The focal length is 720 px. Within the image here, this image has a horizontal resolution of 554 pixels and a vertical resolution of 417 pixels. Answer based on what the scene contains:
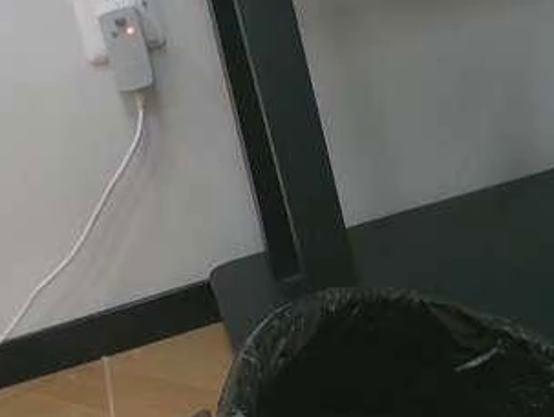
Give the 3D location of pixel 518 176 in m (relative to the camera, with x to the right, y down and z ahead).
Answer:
(0.308, -0.039, 0.977)

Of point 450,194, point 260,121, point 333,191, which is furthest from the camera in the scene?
point 450,194

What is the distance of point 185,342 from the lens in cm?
88.6

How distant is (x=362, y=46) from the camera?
0.866m

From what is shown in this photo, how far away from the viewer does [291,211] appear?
57.5 cm

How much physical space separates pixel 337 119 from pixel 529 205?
23.8 centimetres

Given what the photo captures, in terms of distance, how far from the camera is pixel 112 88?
798mm

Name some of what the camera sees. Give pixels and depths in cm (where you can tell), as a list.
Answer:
- wall socket (88, 4): 75.9 cm
- trash bin (463, 405)
- cord (35, 293)

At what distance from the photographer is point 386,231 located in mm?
860

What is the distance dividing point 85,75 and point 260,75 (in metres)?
0.308

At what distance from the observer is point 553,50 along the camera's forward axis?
93.4 cm

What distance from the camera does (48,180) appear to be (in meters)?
0.809

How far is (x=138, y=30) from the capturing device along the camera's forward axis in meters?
0.750

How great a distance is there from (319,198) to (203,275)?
0.359 metres

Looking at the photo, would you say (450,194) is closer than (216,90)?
No

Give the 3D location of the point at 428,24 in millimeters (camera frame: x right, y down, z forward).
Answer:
(173, -211, 880)

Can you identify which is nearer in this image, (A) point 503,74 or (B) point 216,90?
(B) point 216,90

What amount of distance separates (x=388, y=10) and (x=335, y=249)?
389 millimetres
